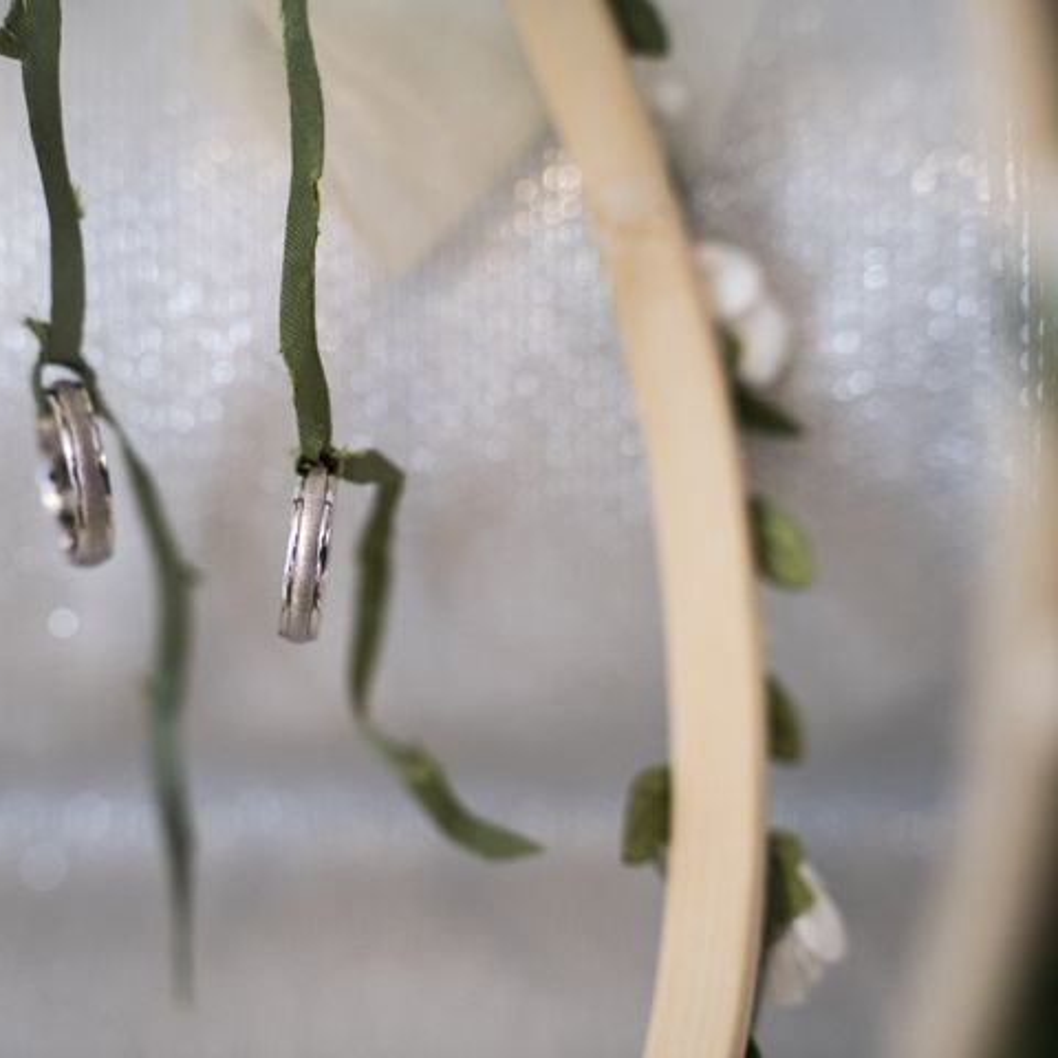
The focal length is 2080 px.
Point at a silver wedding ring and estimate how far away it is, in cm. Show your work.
Pixel: (76, 472)
Endpoints: (62, 382), (91, 565)
Size in the image = √((91 - 62)² + (565 - 382)²) = 185 px
True size ≈ 2.2 cm
Depth = focal length × true size / size in the image = 2080 × 2.2 / 185 = 24.7 cm
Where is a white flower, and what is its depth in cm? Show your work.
Pixel: (805, 946)
Endpoints: (781, 1006), (827, 891)
Size in the image = √((827 - 781)² + (1006 - 891)²) = 124 px
True size ≈ 1.7 cm
Depth = focal length × true size / size in the image = 2080 × 1.7 / 124 = 28.5 cm
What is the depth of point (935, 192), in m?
0.32
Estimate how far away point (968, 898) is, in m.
0.31
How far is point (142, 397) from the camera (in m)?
0.31
